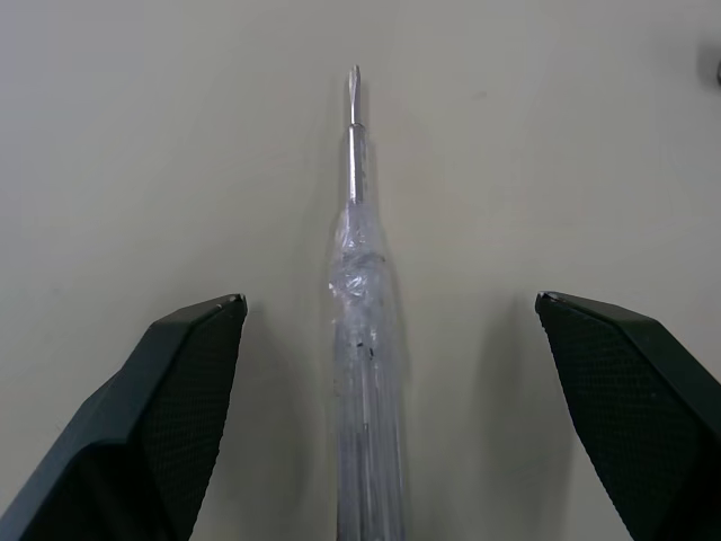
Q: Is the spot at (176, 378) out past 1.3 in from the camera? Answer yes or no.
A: yes
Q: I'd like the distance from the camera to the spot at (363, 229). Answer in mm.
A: It's 113 mm away.
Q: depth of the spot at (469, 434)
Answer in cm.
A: The spot at (469, 434) sits about 10.0 cm away.
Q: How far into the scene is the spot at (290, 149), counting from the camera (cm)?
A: The depth is 12.2 cm.
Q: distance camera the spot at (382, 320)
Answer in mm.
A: Around 104 mm.
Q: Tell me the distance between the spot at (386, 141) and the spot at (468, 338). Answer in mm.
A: 59 mm or so.
